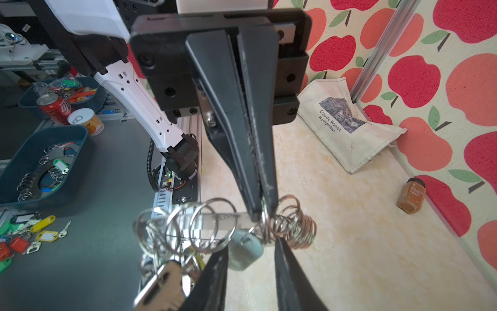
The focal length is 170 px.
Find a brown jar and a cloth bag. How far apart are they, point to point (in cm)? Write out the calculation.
Brown jar: pixel (411, 197), depth: about 51.1 cm
Cloth bag: pixel (354, 138), depth: about 59.1 cm
Offset in the image plane: about 20.4 cm
Depth offset = 59.1 - 51.1 = 8.0 cm
Total distance = sqrt(offset in the image plane^2 + depth offset^2) = sqrt(20.4^2 + 8.0^2) = 21.9 cm
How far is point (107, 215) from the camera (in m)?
0.477
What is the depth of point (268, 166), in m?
0.068
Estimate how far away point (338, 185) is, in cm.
56.7
